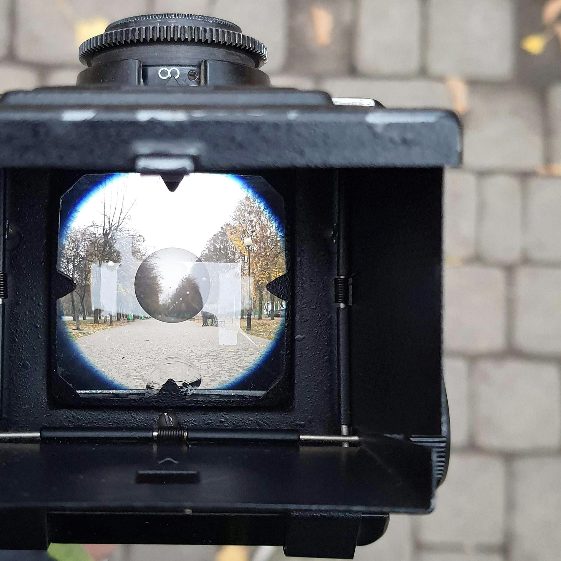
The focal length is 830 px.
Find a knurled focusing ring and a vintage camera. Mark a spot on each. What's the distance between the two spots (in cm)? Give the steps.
Knurled focusing ring: pixel (172, 35), depth ≈ 15.1 cm
Vintage camera: pixel (167, 301), depth ≈ 15.2 cm
Gap in the image plane ≈ 4.8 cm
Depth gap = 15.2 − 15.1 = 0.1 cm
Distance = √(gap in the image plane² + depth gap²) = √(4.8² + 0.1²) = 4.8 cm
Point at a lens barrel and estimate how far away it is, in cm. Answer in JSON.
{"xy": [173, 53], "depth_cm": 15.2}
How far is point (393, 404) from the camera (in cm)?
14.1
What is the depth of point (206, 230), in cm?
15.2
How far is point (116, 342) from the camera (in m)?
0.154
